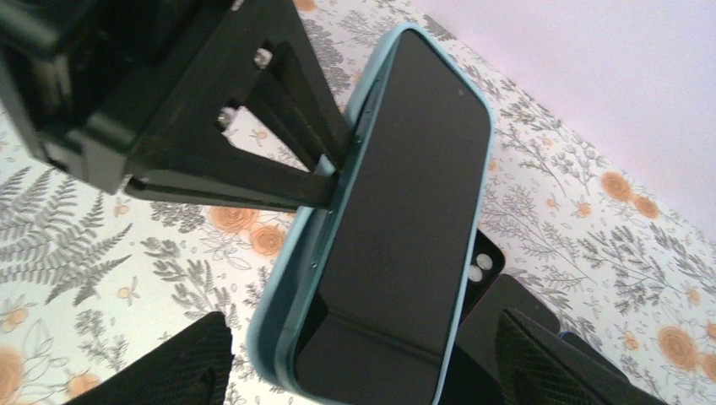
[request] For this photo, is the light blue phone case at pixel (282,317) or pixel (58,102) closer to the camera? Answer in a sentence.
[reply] Comparing the light blue phone case at pixel (282,317) and pixel (58,102), the smaller distance from the camera belongs to pixel (58,102).
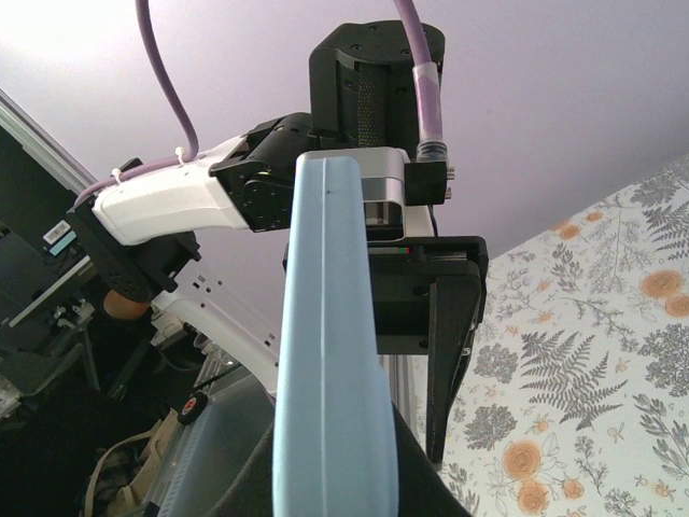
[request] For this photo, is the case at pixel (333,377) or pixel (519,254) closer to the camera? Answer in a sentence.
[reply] Comparing the case at pixel (333,377) and pixel (519,254), the smaller distance from the camera belongs to the case at pixel (333,377).
